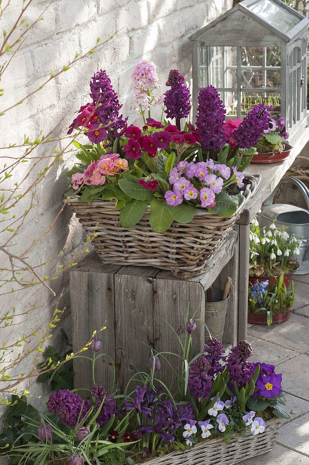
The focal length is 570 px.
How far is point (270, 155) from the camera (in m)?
3.217
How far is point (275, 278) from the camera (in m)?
3.420
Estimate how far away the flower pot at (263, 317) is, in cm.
338.5
